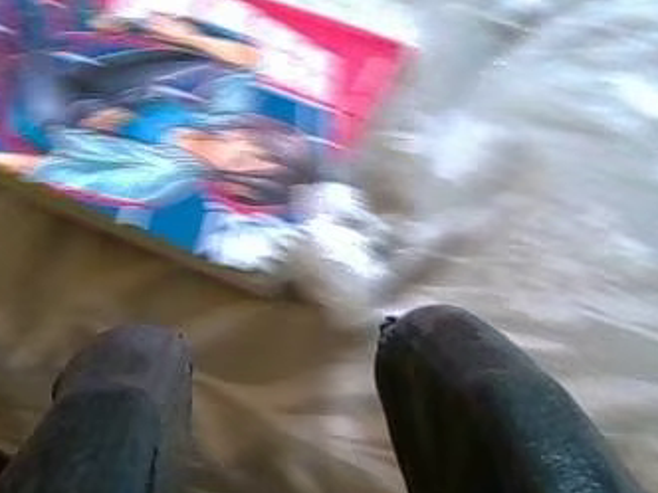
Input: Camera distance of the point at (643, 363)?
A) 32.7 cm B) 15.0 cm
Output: A)
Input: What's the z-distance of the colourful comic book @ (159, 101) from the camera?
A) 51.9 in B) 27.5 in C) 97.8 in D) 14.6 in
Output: D)
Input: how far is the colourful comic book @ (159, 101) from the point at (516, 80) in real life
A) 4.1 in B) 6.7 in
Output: B)
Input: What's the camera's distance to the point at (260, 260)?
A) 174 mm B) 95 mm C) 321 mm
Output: C)
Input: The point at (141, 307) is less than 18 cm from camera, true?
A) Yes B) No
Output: B)
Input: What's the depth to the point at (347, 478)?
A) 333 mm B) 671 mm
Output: A)
